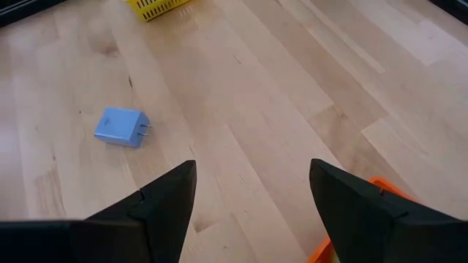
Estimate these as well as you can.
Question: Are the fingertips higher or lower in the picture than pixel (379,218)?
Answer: Higher.

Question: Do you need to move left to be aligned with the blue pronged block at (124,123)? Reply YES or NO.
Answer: YES.

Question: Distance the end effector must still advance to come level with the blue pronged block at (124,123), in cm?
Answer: 20.0

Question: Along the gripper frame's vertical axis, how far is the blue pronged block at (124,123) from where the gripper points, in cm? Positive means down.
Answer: 4.5

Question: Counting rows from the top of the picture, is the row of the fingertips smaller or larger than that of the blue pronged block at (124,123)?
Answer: Larger.

